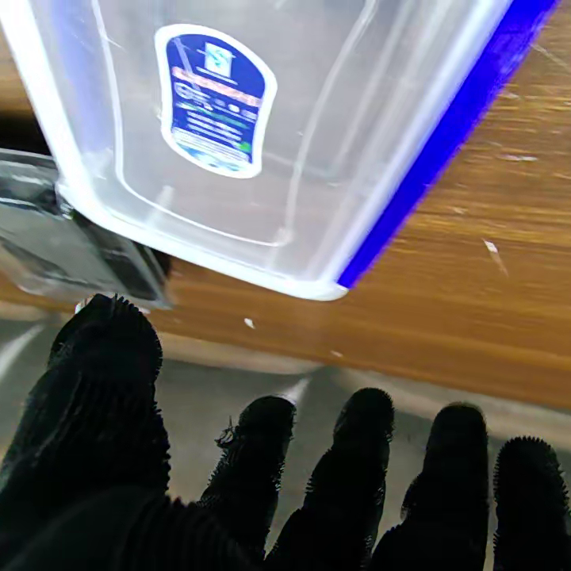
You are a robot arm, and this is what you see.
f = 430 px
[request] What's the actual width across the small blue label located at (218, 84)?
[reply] The small blue label located at (218, 84): about 0.038 meters.
